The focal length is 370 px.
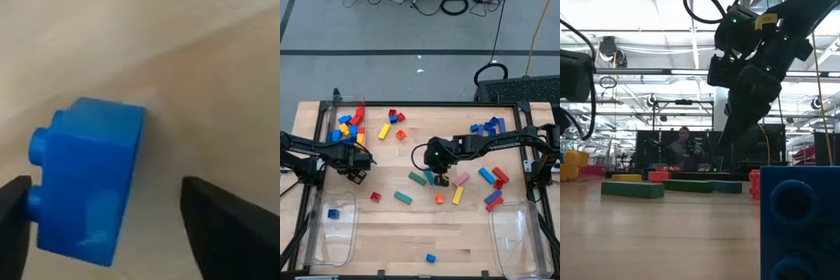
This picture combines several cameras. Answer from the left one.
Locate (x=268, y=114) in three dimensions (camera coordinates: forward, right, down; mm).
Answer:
(102, 32, -7)

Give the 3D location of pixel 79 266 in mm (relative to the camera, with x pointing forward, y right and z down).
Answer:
(125, -21, 44)

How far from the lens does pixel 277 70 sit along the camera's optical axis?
9.8 centimetres

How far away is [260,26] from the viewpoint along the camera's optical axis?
3.73 inches

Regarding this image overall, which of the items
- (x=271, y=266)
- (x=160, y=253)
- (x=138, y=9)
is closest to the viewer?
(x=271, y=266)

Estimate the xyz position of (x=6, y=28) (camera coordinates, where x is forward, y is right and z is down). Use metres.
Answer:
(0.099, -0.038, -0.032)

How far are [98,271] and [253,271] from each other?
0.209 ft

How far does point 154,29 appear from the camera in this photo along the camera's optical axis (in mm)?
97

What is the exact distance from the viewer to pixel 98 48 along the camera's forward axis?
0.099 m

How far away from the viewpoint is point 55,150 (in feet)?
0.256

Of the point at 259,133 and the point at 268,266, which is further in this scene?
the point at 259,133

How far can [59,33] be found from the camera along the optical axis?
3.88 inches

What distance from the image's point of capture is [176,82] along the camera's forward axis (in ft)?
0.331

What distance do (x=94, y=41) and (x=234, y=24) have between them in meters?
0.035

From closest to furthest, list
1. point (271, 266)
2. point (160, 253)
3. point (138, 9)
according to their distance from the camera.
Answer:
point (271, 266)
point (138, 9)
point (160, 253)

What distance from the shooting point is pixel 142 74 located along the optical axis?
10.1 cm

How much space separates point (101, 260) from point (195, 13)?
0.212 ft

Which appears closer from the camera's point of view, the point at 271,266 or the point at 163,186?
the point at 271,266

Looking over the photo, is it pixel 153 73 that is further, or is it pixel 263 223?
pixel 153 73

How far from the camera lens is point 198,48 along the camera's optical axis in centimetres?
9.8

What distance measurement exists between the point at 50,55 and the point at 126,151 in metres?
0.042

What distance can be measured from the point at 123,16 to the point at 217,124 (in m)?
0.039

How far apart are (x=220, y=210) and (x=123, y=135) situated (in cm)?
2.8
